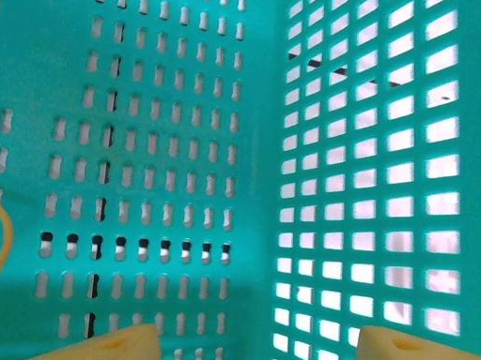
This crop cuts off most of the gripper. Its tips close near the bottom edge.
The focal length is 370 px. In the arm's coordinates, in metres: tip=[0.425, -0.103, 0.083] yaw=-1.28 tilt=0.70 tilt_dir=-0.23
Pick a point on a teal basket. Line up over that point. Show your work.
Teal basket: pixel (258, 169)
Where the gripper would land: (186, 304)
Offset right in the image ≈ 0.034 m
Offset up in the image ≈ 0.065 m
Image right, in the arm's axes = (cos(yaw), sin(yaw)) = (cos(-1.28), sin(-1.28)) = (0.287, -0.958)
Image up, in the arm's axes = (-sin(yaw), cos(yaw)) = (0.958, 0.287)
Move = offset right * image right + offset up * image up = 0.034 * (0.287, -0.958) + 0.065 * (0.958, 0.287) = (0.072, -0.014) m
Target = tip + move = (0.425, -0.103) + (0.072, -0.014) = (0.497, -0.117) m
Distance to move = sqrt(0.072^2 + (-0.014)^2) = 0.073 m
Lined up before moving (within 0.02 m)? 0.073 >= 0.02, so no
